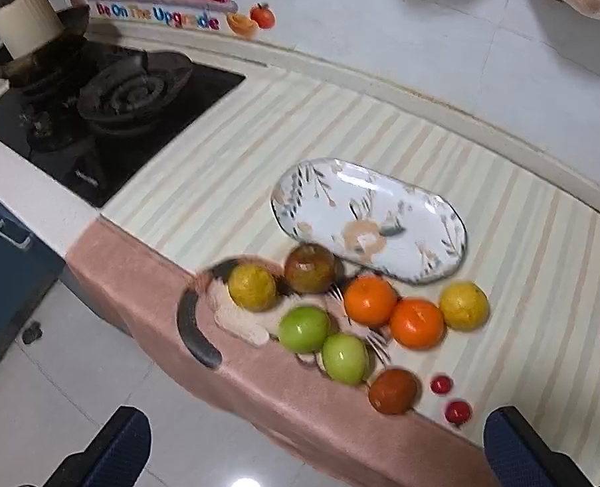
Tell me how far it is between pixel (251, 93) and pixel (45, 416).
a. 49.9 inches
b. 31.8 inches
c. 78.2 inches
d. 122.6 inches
a
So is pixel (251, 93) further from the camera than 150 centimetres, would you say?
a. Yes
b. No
b
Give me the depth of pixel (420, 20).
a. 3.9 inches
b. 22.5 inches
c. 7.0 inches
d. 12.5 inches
b
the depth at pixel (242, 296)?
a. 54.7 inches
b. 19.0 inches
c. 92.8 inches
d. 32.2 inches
b
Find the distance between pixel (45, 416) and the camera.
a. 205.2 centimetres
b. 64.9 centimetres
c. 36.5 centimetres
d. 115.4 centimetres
d
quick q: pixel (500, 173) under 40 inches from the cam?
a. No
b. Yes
b
